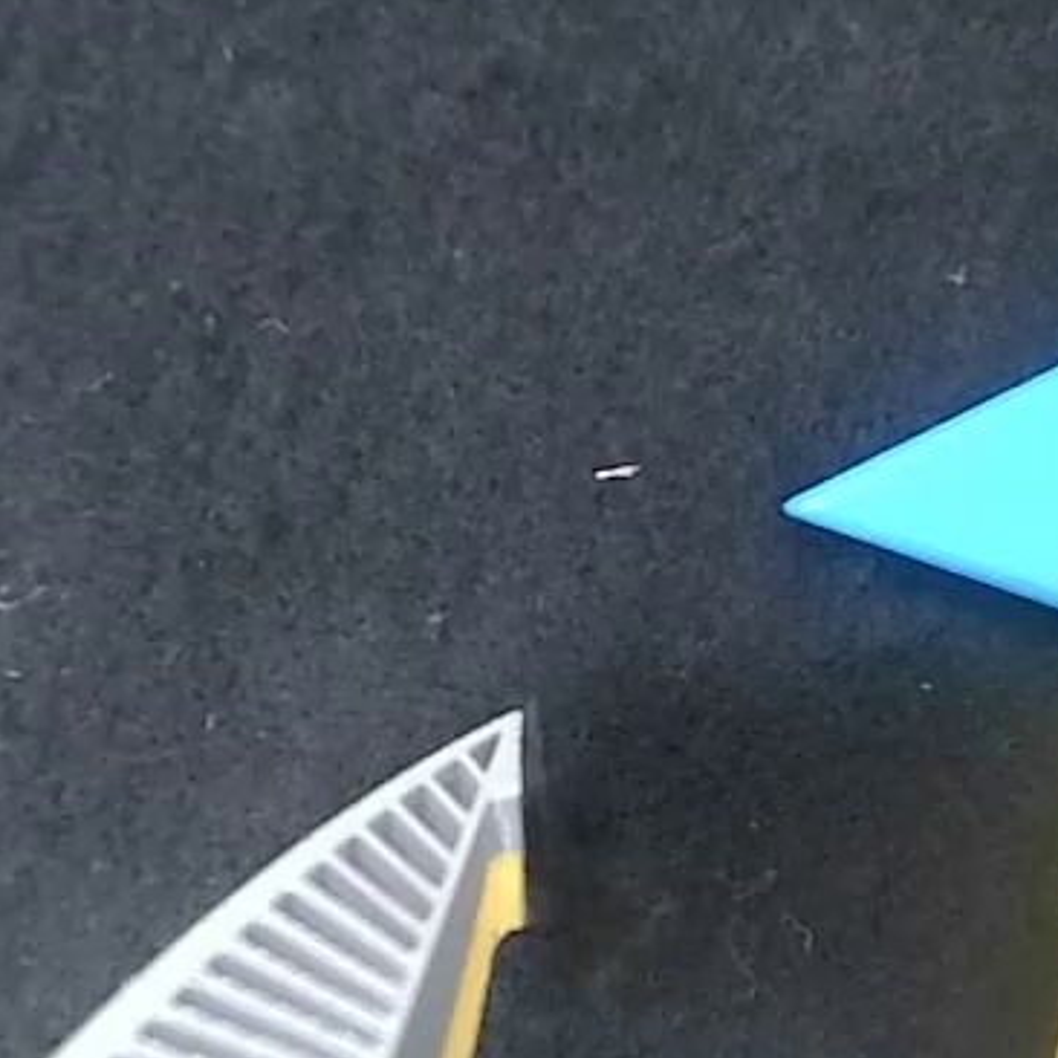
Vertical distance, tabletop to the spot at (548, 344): 0.0 cm.
